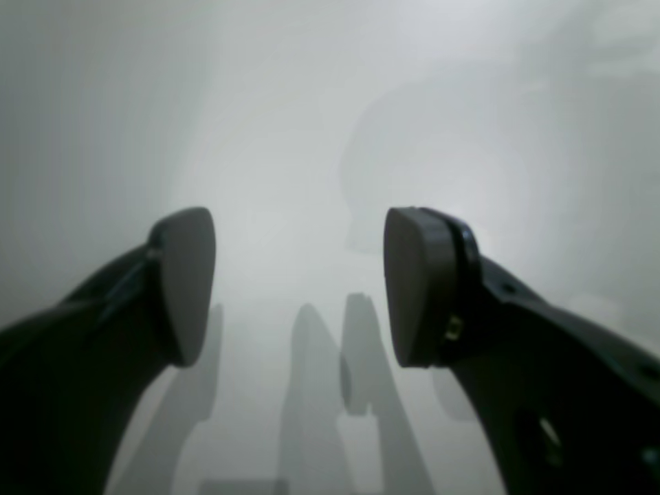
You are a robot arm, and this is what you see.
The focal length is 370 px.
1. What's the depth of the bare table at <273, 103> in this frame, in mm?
189 millimeters
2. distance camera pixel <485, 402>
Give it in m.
0.080 meters
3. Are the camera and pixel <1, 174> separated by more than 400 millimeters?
no
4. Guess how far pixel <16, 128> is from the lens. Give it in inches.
8.4 inches
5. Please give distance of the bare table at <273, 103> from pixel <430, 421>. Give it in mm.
159 millimeters
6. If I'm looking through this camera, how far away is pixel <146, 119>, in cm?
19.9 centimeters
